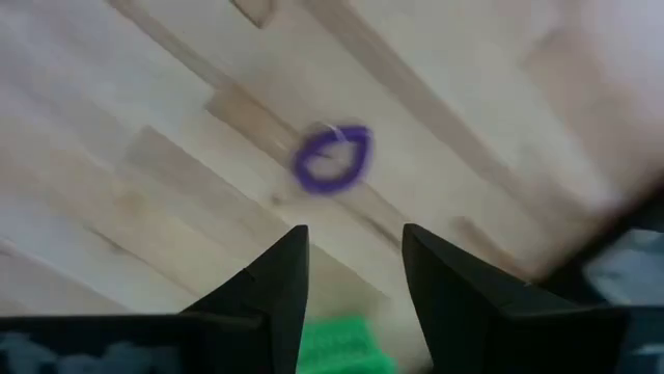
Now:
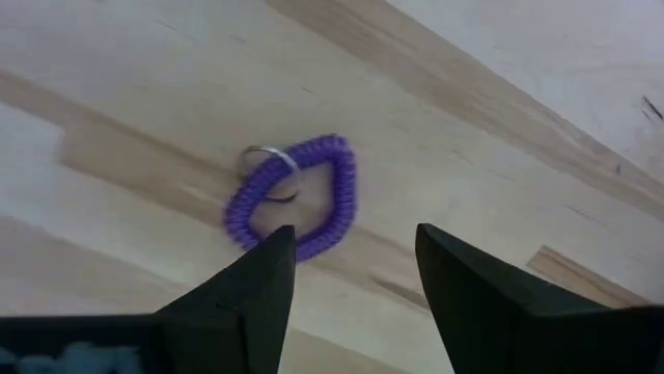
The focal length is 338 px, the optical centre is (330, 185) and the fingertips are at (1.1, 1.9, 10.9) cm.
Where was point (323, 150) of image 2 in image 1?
[358, 133]
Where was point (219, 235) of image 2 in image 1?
[285, 173]
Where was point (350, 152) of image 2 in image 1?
[372, 138]
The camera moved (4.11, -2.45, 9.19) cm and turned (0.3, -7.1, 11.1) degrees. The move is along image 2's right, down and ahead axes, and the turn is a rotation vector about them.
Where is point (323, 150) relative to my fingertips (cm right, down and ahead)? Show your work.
In image 1: (358, 133)
Lens distortion: small
Without the rotation = (358, 133) rotated by (-0.3, 7.1, -11.1) degrees = (390, 125)
Shift in x = 390 - 323 = 67 px
Pixels from centre = 390 - 330 = 60 px
Depth = (focal length * move right - pixels from centre * move ahead) / shift = (338 * 4.11 - 60 * 9.19) / 67 = (1389.18 - 551.4) / 67 = 837.78 / 67 = 12.5 cm
Right of the camera = (x - centre x) * depth / focal length = (323 - 330) * 12.5 / 338 = -0.3 cm
Down from the camera = (y - centre y) * depth / focal length = (150 - 185) * 12.5 / 338 = -1.3 cm
From the fingertips = (right, down, depth) - fingertips = (-0.3, -1.3, 12.5) - (1.1, 1.9, 10.9) = (-1.4, -3.2, 1.6) cm
If I closed now, would that point be between the fingertips? no
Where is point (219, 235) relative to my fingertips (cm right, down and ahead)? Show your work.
In image 1: (285, 173)
Lens distortion: small
Without the rotation = (285, 173) rotated by (-0.3, 7.1, -11.1) degrees = (326, 180)
Shift in x = 326 - 219 = 107 px
Pixels from centre = 326 - 330 = -4 px
Depth = (focal length * move right - pixels from centre * move ahead) / shift = (338 * 4.11 - (-4) * 9.19) / 107 = (1389.18 - (-36.76)) / 107 = 1425.94 / 107 = 13.3 cm
Right of the camera = (x - centre x) * depth / focal length = (219 - 330) * 13.3 / 338 = -4.4 cm
Down from the camera = (y - centre y) * depth / focal length = (235 - 185) * 13.3 / 338 = 2.0 cm
From the fingertips = (right, down, depth) - fingertips = (-4.4, 2.0, 13.3) - (1.1, 1.9, 10.9) = (-5.5, 0.1, 2.4) cm
If I closed now, would that point be between the fingertips? no
